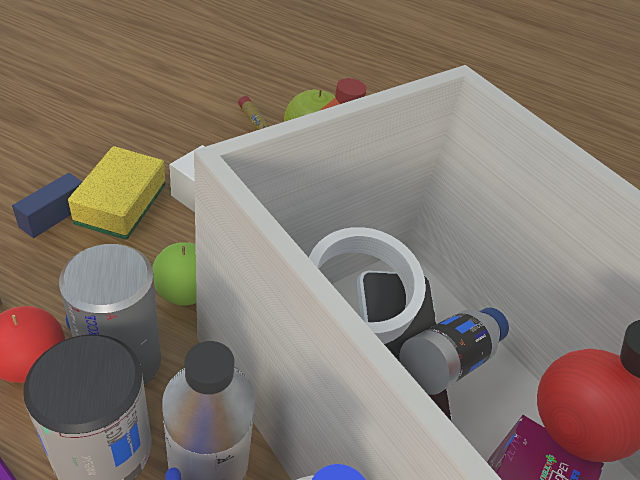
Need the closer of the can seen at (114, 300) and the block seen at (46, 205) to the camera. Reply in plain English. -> In the depth comparison of the can seen at (114, 300) and the block seen at (46, 205), the closer one is the can.
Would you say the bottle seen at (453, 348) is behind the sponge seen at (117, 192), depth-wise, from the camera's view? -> no
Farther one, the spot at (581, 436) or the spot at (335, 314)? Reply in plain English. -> Given the spot at (581, 436) and the spot at (335, 314), the farther one from the lens is the spot at (581, 436).
